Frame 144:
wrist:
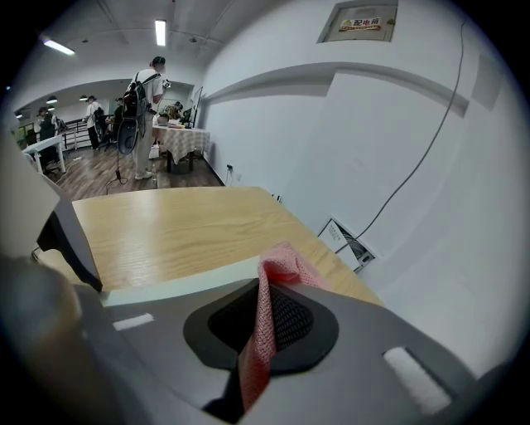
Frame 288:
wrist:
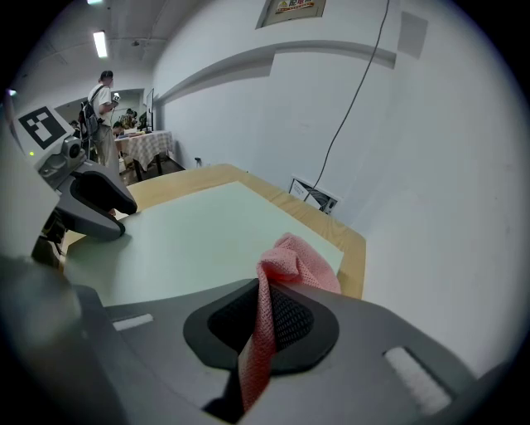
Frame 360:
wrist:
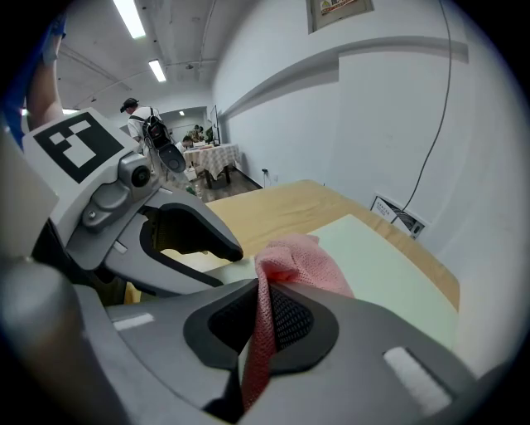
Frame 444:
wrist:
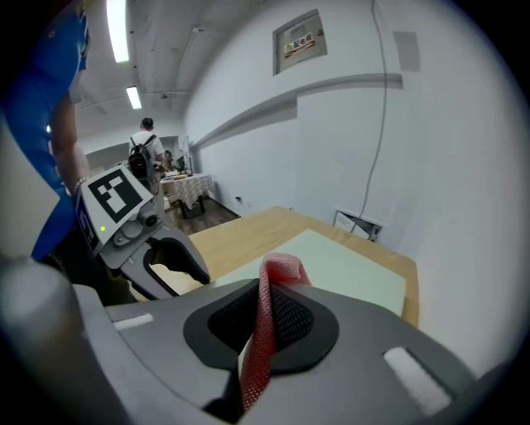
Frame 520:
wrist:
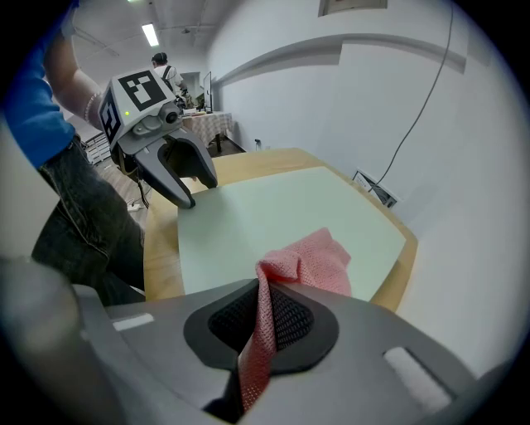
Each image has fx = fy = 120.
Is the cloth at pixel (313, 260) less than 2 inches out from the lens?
No

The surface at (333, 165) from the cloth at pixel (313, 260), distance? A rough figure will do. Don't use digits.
Thirty-four inches

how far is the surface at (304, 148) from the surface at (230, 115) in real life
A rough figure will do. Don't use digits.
Sixty-five inches

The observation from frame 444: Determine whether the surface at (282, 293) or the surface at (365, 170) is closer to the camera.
The surface at (282, 293)

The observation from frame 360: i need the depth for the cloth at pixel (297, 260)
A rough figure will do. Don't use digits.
Four inches

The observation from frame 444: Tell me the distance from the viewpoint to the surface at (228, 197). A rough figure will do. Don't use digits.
Eighty-six inches

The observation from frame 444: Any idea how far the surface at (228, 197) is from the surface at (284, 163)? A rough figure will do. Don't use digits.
Fifty-six inches

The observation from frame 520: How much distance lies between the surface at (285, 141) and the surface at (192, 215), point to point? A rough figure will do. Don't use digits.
Fifty-one inches

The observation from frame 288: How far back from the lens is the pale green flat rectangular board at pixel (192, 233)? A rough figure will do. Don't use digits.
Five inches

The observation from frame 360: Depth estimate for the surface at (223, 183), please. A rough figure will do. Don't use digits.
Ninety-four inches

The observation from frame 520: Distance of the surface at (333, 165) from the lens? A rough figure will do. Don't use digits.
Thirty-one inches

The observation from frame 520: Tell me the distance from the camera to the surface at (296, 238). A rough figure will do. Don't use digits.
Six inches

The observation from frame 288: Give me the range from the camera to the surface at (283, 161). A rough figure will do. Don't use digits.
Twenty-nine inches

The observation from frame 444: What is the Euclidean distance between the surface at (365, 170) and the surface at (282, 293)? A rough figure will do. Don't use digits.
Thirty inches

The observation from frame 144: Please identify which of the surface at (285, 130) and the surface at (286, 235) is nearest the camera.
The surface at (286, 235)

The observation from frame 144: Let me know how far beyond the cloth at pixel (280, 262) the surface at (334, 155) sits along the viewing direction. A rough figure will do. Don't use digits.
Seventeen inches

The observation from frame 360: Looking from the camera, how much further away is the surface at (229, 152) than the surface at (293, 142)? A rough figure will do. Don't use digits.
Thirty-three inches

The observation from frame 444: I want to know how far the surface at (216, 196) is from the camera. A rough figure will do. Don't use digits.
One hundred six inches

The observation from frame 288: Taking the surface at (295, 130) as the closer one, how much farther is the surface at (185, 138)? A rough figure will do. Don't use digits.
Thirty-seven inches

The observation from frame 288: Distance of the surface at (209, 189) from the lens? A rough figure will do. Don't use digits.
Nine inches

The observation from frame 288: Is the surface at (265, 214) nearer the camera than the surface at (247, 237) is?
No

